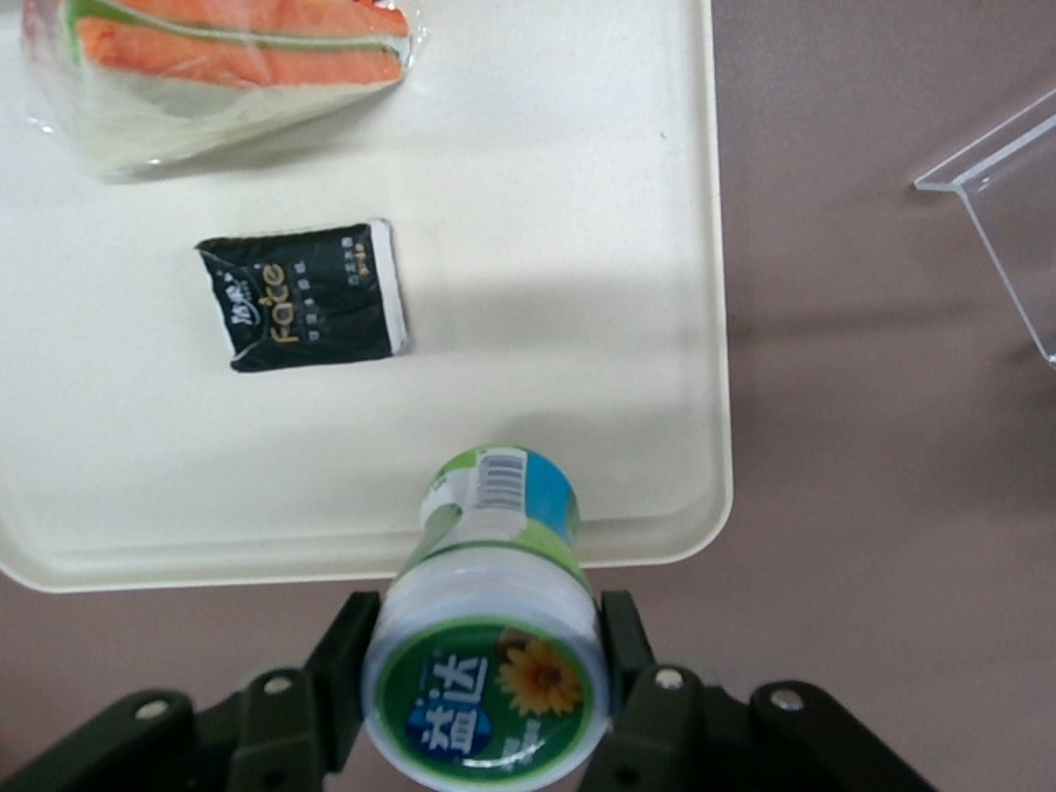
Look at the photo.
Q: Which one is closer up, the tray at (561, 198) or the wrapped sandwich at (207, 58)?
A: wrapped sandwich
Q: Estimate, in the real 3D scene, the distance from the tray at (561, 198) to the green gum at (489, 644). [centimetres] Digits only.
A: 18.2
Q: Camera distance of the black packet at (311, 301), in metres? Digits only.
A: 0.249
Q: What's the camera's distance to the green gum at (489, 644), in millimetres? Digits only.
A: 131
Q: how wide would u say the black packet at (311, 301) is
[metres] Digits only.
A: 0.072
